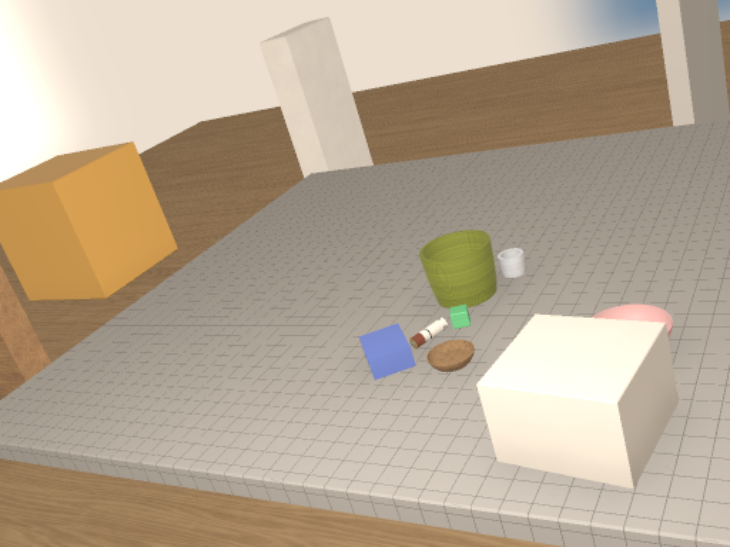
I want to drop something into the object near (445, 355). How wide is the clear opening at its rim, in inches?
2.0 inches

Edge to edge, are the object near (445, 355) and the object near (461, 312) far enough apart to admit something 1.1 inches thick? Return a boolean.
true

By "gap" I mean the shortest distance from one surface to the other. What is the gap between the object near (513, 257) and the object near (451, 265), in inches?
0.5 inches

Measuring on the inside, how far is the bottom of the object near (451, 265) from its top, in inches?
2.6 inches

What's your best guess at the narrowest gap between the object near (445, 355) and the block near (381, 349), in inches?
0.6 inches

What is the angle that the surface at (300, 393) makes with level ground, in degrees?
0°

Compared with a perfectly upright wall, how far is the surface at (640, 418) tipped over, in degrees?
0°

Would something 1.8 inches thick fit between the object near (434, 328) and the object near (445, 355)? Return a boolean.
false

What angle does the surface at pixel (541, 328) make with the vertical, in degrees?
90°

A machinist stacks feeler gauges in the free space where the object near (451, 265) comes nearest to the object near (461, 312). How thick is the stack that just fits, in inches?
1.0 inches

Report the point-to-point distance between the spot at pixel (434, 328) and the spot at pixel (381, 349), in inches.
3.1 inches

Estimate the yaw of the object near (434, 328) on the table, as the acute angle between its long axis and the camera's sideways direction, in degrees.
39°

